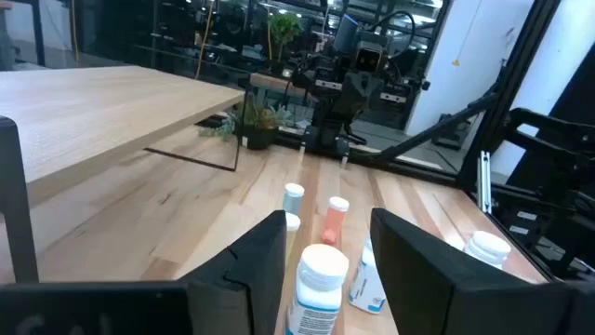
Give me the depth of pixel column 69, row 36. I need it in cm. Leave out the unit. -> 345.6
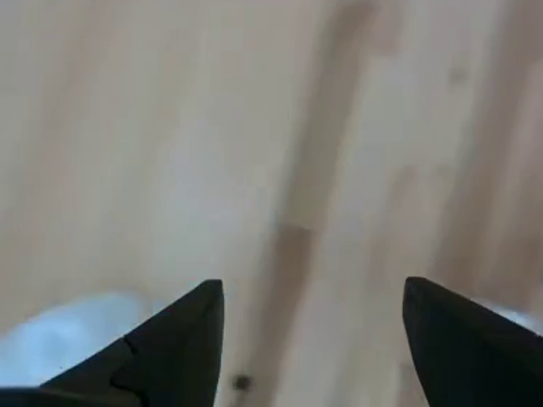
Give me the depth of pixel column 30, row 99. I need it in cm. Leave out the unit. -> 39.1
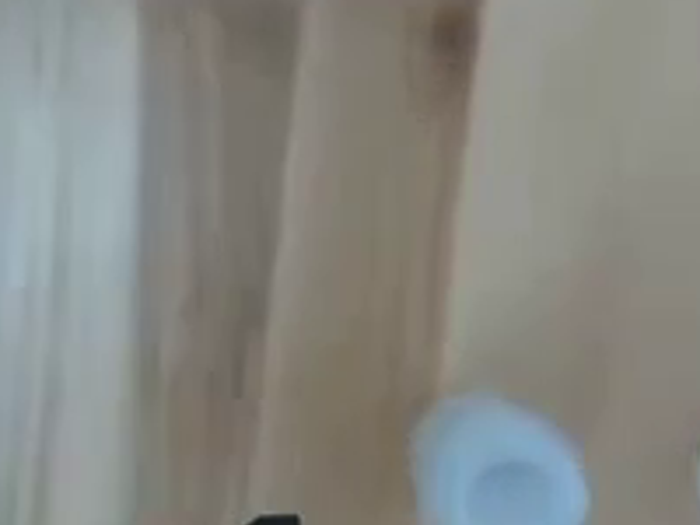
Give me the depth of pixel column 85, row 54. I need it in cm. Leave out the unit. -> 27.6
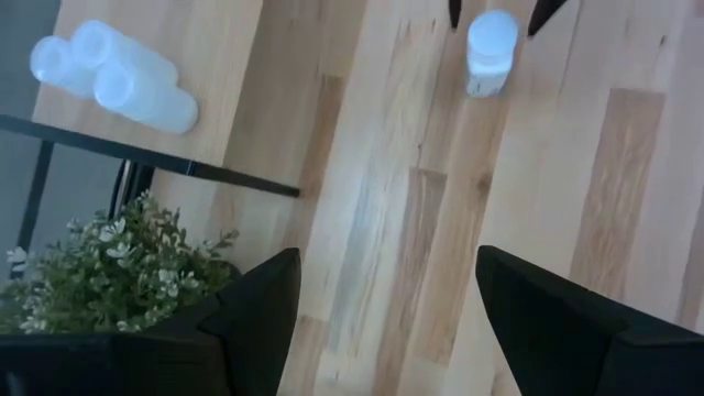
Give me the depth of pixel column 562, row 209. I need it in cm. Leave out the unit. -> 34.0
